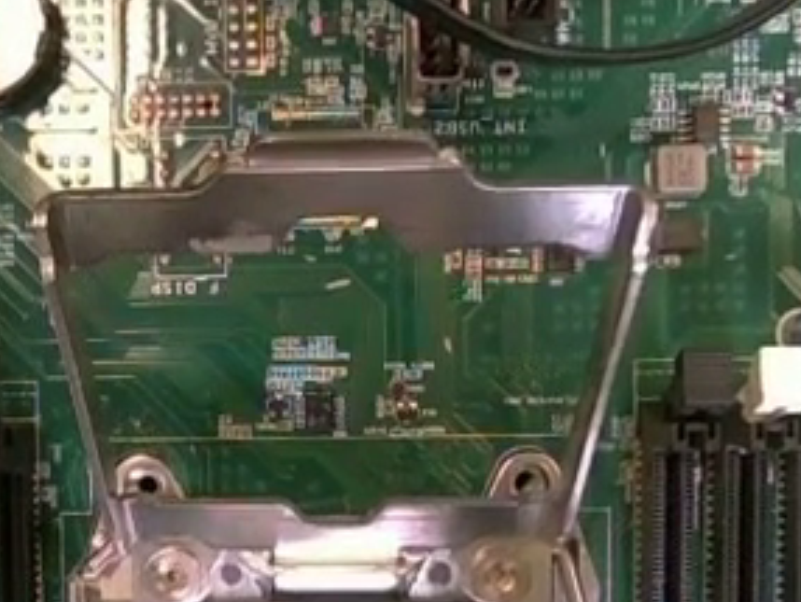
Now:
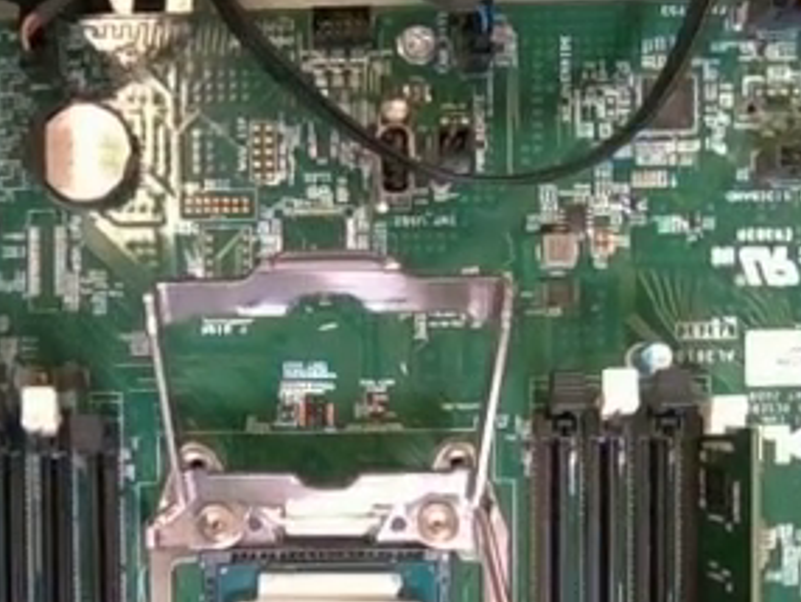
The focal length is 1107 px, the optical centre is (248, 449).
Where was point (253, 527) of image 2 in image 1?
[228, 579]
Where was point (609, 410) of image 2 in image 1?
[766, 407]
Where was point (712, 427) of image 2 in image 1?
out of view
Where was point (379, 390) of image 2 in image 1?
[412, 378]
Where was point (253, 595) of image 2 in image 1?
out of view
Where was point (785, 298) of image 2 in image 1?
out of view
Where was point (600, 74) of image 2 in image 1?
out of view
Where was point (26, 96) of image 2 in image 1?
out of view
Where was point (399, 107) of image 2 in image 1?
out of view
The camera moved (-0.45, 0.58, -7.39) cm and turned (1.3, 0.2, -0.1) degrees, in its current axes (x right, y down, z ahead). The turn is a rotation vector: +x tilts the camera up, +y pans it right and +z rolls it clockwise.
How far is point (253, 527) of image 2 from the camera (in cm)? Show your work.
In image 1: (228, 579)
Lens distortion: small
Without the rotation = (228, 579) rotated by (-1.3, -0.2, 0.1) degrees = (224, 605)
Disparity in y = 605 - 527 = 78 px
Pixels from centre = 605 - 449 = 156 px
Depth = (focal length * move down - pixels from centre * move ahead) / disparity = (1107 * 0.58 - 156 * (-7.39)) / 78 = (642.06 - (-1152.84)) / 78 = 1794.9 / 78 = 23.0 cm
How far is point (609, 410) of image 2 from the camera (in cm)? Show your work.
In image 1: (766, 407)
Lens distortion: small
Without the rotation = (766, 407) rotated by (-1.3, -0.2, 0.1) degrees = (761, 433)
Disparity in x = 761 - 609 = 152 px
Pixels from centre = 761 - 248 = 513 px
Depth = (focal length * move right - pixels from centre * move ahead) / disparity = (1107 * (-0.45) - 513 * (-7.39)) / 152 = (-498.15 - (-3791.07)) / 152 = 3292.92 / 152 = 21.7 cm
